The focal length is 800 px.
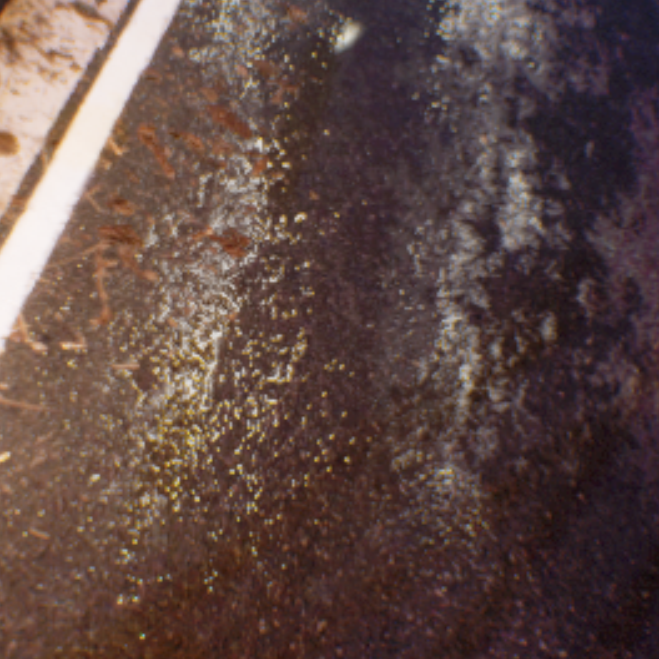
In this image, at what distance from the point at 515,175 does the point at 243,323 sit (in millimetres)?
1695

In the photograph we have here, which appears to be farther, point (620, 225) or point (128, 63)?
point (620, 225)

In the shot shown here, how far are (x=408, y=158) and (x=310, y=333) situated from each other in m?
1.08

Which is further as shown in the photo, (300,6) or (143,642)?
(300,6)

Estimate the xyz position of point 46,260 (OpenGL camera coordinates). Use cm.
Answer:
(-99, 24, -268)

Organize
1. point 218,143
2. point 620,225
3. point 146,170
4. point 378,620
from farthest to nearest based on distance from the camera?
point 620,225 → point 218,143 → point 146,170 → point 378,620

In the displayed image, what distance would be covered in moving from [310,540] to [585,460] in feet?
4.15

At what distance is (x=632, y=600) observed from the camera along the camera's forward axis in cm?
318

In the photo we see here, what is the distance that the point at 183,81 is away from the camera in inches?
128

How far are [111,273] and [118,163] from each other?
480 mm

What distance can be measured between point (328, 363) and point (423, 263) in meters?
0.70

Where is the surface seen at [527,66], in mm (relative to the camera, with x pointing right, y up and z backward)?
(1028, 1409, -4297)

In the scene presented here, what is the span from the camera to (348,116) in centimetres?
358

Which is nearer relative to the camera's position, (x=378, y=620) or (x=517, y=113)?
(x=378, y=620)

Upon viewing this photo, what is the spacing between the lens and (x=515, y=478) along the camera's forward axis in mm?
3172

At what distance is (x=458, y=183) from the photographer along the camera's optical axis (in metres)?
3.70

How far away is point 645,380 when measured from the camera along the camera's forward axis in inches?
145

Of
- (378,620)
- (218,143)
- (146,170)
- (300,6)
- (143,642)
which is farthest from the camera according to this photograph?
(300,6)

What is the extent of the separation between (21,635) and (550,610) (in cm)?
182

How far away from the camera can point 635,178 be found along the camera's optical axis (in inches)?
168

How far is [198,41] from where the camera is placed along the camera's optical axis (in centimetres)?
339

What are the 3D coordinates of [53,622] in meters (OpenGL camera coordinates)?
(-0.80, -0.83, -2.26)

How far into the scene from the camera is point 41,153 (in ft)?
9.29
